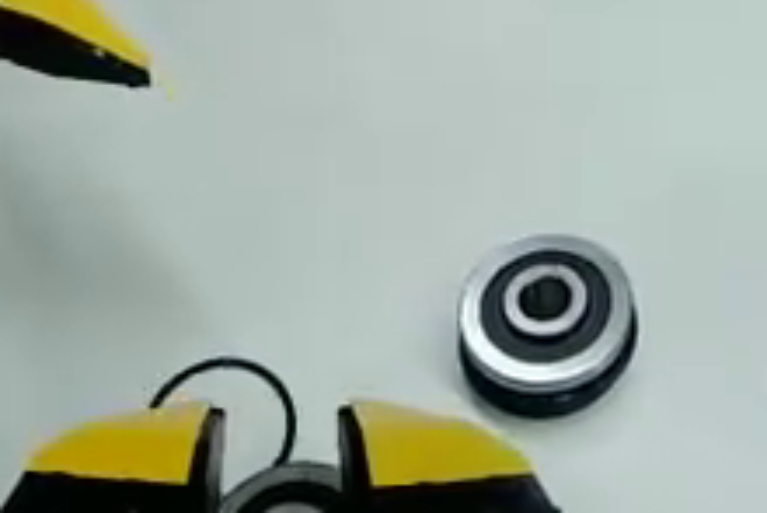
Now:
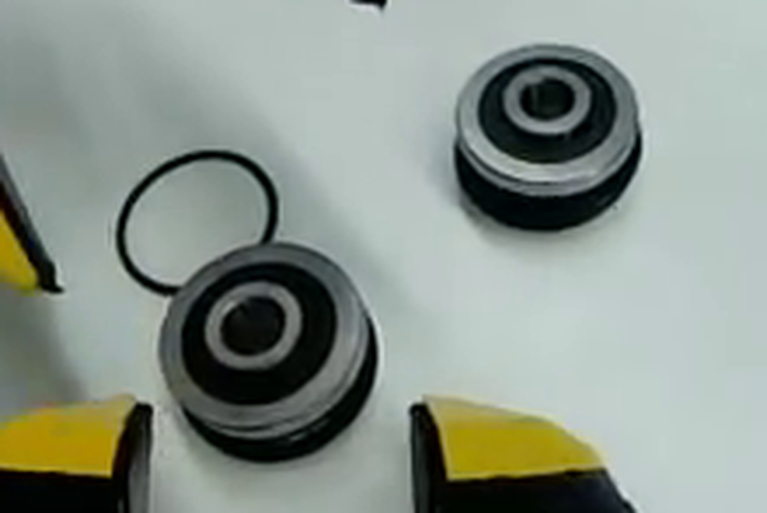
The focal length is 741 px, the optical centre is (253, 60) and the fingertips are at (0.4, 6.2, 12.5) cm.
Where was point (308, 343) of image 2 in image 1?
out of view
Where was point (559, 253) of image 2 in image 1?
[566, 433]
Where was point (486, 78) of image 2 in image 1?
[485, 277]
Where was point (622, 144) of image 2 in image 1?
[619, 330]
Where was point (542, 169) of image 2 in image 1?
[546, 368]
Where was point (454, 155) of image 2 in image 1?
[460, 352]
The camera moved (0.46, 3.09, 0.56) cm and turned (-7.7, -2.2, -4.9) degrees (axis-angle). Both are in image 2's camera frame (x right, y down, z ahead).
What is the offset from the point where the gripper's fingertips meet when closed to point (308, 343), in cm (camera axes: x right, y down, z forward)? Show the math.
Same point in image 1: out of view, so can't triangulate
Depth ~ 13.1 cm
Right of the camera ~ 1.0 cm
Down from the camera ~ 5.3 cm
From the fingertips = (right, down, depth) - fingertips = (1.0, 5.3, 13.1) - (0.4, 6.2, 12.5) = (0.6, -0.9, 0.6) cm
Between the fingers? maybe
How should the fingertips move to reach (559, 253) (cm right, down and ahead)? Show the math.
Same point in image 1: (566, 433)
Lens distortion: too large to triangulate
Depth ~ 14.8 cm
Right of the camera ~ 6.7 cm
Down from the camera ~ 4.2 cm
From the fingertips = (right, down, depth) - fingertips = (6.7, 4.2, 14.8) - (0.4, 6.2, 12.5) = (6.3, -2.0, 2.3) cm
Between the fingers? no
